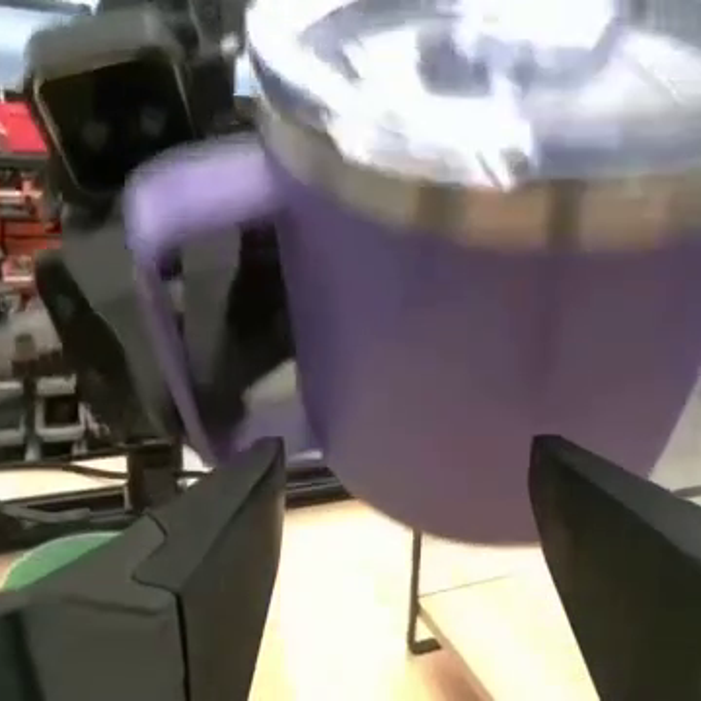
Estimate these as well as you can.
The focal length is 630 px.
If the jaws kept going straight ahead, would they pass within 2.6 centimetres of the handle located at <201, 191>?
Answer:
no
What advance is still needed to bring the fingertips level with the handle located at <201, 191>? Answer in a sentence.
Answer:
The gripper's remaining advance to be level with the handle located at <201, 191> is 2.0 centimetres.
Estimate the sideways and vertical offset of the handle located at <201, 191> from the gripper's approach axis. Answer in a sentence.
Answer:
The alignment correction needed for the handle located at <201, 191> in the tool frame is 3.6 centimetres to the left and 4.3 centimetres up.
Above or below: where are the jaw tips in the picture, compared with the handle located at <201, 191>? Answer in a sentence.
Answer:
The jaw tips appear below the handle located at <201, 191> in the picture.
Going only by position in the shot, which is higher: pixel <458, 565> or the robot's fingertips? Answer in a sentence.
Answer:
The robot's fingertips are higher in the shot.
